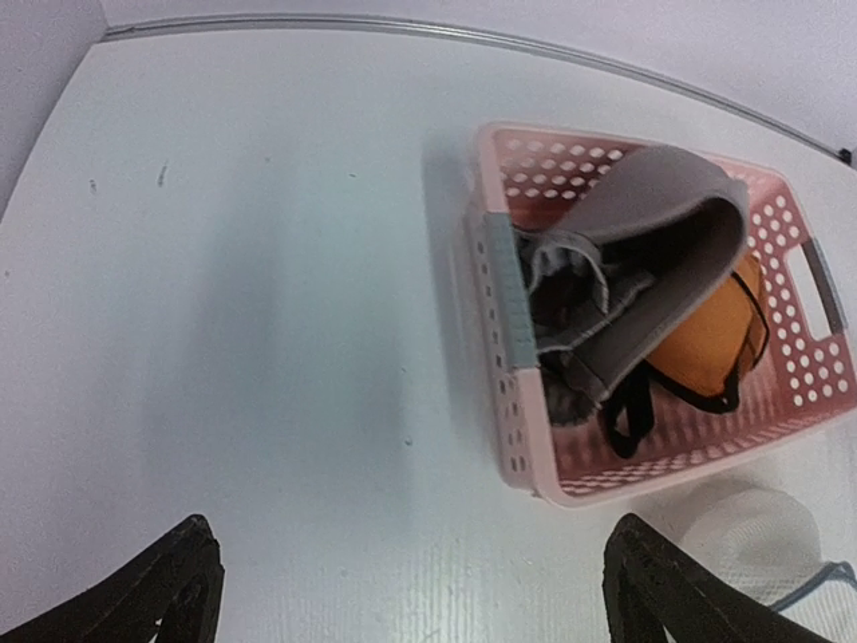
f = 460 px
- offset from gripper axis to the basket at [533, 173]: 7.7 cm to the right; 4.9 cm up
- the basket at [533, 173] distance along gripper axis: 23.3 cm
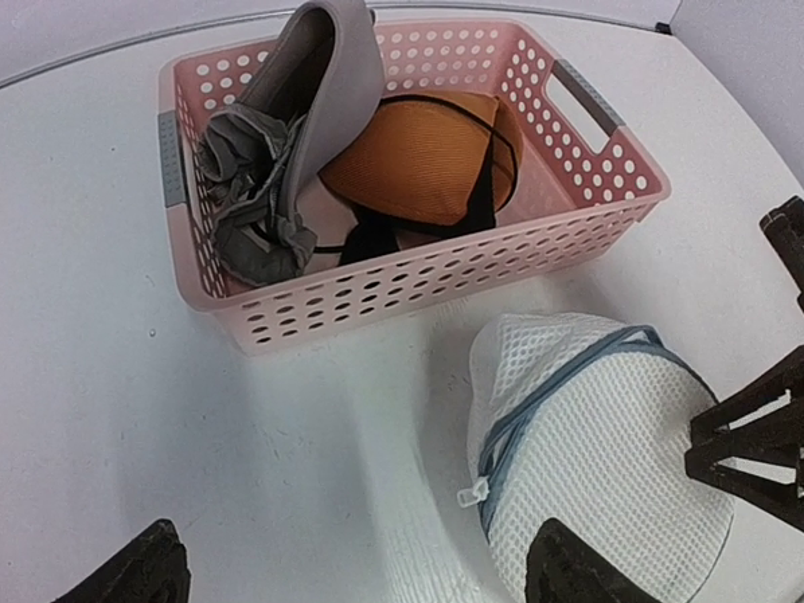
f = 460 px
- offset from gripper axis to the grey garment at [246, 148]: 7.0 cm to the left; 6.7 cm up
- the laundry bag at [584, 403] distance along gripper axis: 9.6 cm
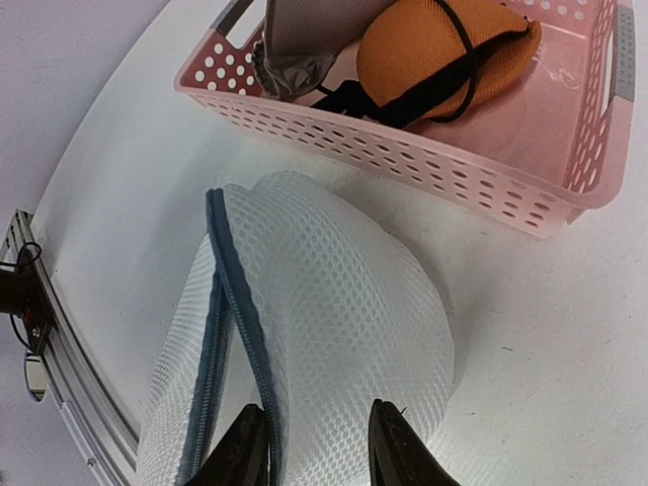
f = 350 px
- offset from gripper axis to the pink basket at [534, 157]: 14.3 cm to the right; 5.3 cm up
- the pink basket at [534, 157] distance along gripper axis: 13.8 cm
